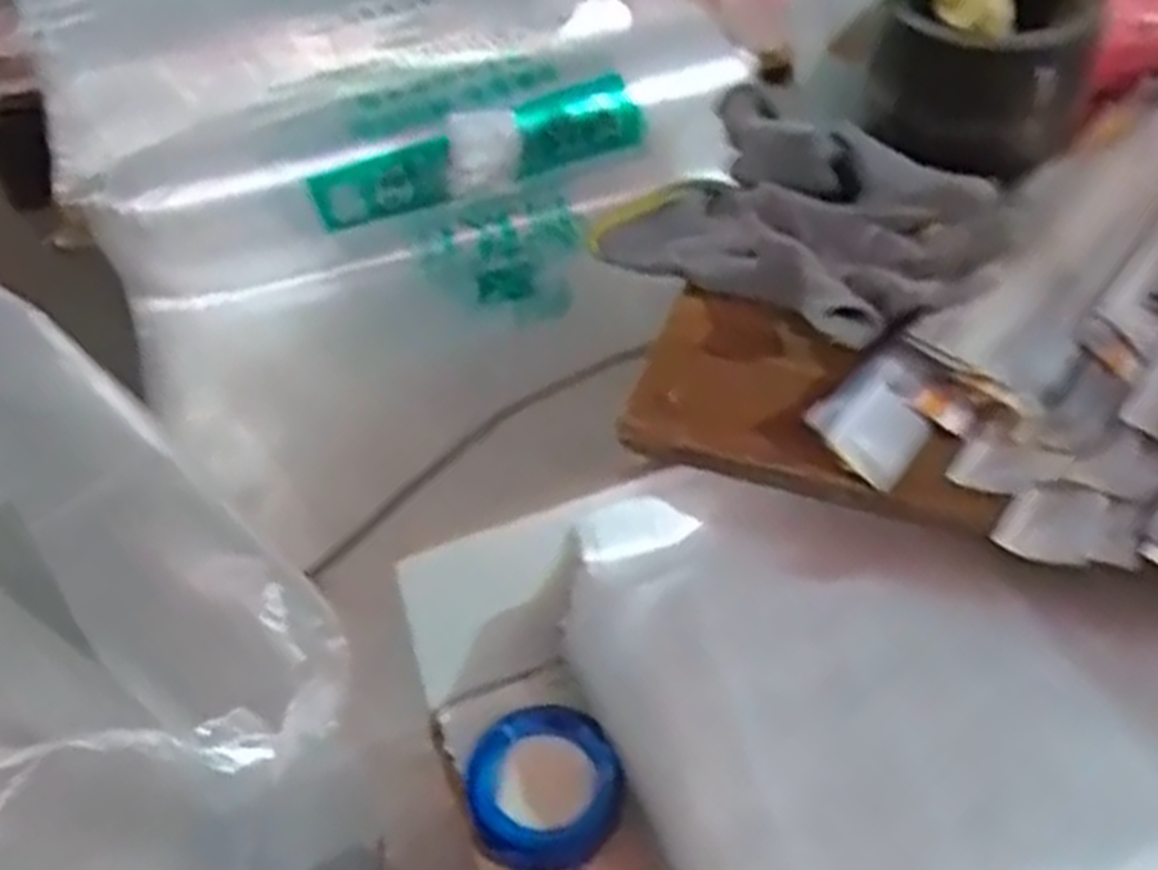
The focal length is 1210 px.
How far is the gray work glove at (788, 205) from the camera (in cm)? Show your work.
Endpoints: (596, 248), (1006, 212)
Real span ≈ 17.5 cm
Span in pixels = sqrt((1006 - 596)^2 + (248 - 212)^2) = 412 px
Depth = focal length * real span / span in pixels = 1210 * 17.5 / 412 = 51.4 cm
